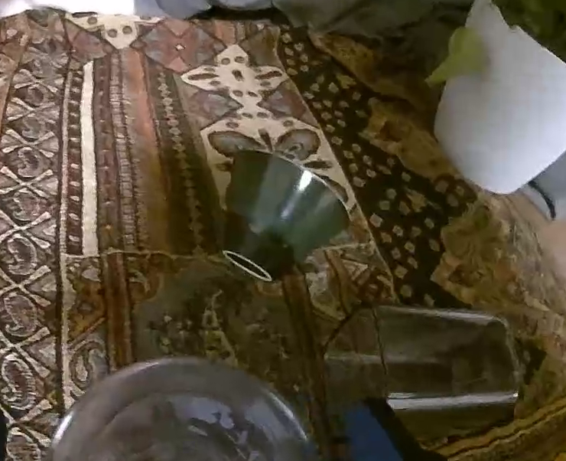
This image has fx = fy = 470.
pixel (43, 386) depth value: 198 mm
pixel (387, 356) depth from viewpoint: 197 mm
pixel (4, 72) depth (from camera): 339 mm
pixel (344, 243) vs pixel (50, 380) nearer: pixel (50, 380)
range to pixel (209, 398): 103 mm
